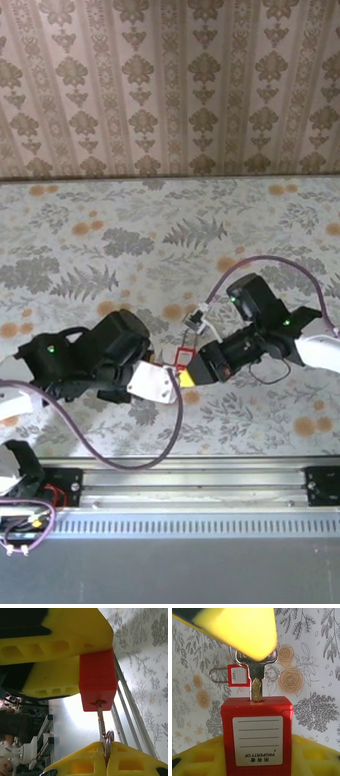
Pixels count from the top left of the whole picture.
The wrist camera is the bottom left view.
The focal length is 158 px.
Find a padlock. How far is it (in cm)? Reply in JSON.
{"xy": [98, 679], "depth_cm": 8.2}
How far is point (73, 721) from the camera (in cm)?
52.8
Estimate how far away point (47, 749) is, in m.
0.721
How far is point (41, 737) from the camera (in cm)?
85.1
